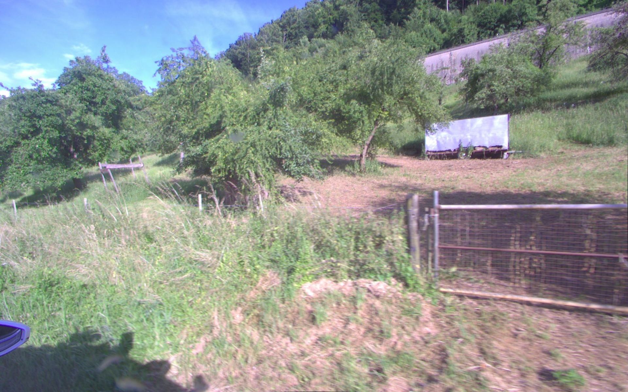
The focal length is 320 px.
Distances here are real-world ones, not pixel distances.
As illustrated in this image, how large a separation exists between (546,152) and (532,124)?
517cm

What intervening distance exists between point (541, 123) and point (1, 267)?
96.5ft

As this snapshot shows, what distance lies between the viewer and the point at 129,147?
73.4ft

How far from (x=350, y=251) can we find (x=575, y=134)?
2302 centimetres

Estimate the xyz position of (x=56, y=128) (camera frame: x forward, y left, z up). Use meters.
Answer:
(16.69, 13.42, 3.67)

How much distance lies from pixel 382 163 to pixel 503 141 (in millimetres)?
7142

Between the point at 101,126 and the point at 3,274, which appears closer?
the point at 3,274

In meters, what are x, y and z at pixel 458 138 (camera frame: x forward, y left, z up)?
(20.48, -9.16, 3.88)

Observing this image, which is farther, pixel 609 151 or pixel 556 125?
pixel 556 125

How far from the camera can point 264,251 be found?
509 cm

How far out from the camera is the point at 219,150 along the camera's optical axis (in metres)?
8.66

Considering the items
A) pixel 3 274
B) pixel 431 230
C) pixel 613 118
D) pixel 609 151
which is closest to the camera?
pixel 3 274

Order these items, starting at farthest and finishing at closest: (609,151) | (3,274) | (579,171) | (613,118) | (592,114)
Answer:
(592,114)
(613,118)
(609,151)
(579,171)
(3,274)

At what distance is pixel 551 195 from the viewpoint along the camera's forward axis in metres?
10.6

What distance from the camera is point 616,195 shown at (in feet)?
31.6

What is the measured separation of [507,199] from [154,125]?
41.0 feet

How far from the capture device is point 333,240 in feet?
16.5

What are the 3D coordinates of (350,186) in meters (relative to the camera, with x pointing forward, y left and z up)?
(15.25, -1.72, 0.71)

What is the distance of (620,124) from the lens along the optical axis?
19.2 m

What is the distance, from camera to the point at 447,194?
12222 mm

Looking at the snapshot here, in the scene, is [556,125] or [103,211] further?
[556,125]

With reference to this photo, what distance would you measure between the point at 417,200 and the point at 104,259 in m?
9.65

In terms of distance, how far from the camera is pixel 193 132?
1038 cm
